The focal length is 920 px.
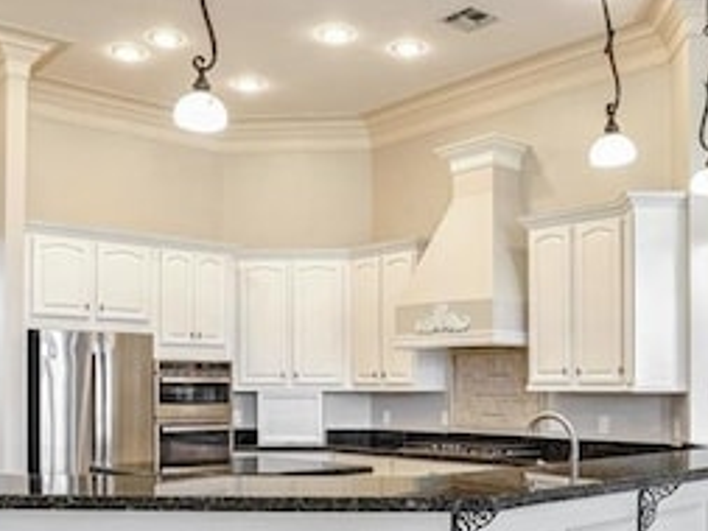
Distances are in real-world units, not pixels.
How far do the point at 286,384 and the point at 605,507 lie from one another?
3966 mm

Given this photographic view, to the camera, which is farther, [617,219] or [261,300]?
[261,300]

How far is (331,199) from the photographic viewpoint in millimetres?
7533

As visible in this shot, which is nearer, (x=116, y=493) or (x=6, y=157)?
(x=116, y=493)

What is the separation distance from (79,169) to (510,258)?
318cm

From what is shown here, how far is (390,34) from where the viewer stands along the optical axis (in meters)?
5.84

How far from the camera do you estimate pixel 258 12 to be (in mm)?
5535

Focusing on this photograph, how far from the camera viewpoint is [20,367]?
5823 mm

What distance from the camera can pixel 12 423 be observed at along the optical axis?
5754 millimetres

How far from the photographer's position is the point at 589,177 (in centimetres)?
595

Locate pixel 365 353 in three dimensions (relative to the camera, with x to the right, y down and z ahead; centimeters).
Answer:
(9, 67, 681)

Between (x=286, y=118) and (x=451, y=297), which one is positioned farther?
(x=286, y=118)

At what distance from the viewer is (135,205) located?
7.13 meters

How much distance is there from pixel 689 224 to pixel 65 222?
4.21m

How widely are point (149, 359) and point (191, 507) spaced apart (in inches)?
151

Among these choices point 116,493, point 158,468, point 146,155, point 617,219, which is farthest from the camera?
point 146,155

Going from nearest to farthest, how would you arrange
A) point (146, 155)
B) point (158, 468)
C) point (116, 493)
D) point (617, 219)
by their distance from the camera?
point (116, 493)
point (617, 219)
point (158, 468)
point (146, 155)

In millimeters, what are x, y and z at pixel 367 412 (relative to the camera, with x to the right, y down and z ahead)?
(114, 1164, 7135)

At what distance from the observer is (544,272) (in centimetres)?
556

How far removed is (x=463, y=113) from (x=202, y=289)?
7.44ft

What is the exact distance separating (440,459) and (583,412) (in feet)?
3.35

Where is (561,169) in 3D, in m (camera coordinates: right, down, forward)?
(1.36, -0.61, 6.11)

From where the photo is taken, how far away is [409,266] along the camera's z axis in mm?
6669
